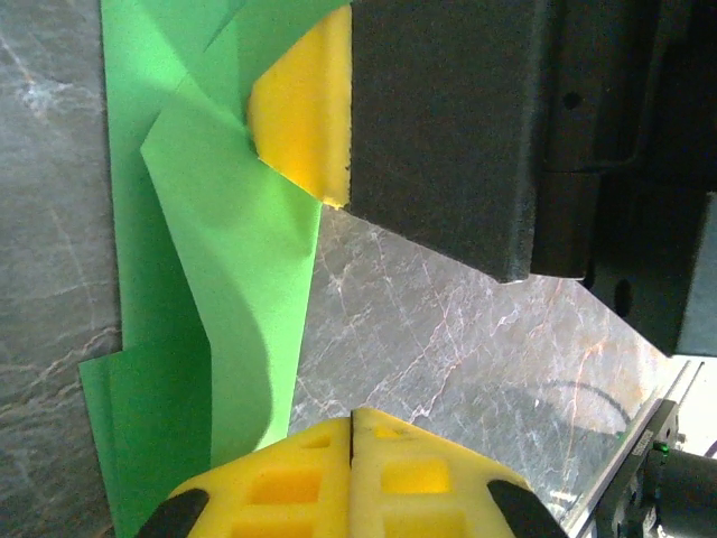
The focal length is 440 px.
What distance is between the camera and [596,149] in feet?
0.25

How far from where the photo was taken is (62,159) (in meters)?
0.08

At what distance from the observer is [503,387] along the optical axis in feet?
0.64

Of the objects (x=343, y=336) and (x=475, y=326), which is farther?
(x=475, y=326)

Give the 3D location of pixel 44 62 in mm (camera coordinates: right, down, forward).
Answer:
(-55, -37, 78)

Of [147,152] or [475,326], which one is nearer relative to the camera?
[147,152]

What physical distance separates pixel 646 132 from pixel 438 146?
0.04m

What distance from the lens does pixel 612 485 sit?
0.979 ft

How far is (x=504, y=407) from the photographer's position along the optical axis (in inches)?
7.71

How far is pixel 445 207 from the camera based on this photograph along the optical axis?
78mm

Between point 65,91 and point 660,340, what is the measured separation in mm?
108

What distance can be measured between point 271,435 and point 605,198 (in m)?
0.09

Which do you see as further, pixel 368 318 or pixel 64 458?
pixel 368 318

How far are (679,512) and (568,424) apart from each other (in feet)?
0.48

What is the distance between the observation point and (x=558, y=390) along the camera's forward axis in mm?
238

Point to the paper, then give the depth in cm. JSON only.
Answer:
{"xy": [241, 258], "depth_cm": 10.3}

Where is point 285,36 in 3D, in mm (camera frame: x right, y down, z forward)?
(-17, -59, 110)

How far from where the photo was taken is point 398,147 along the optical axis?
7.7 centimetres
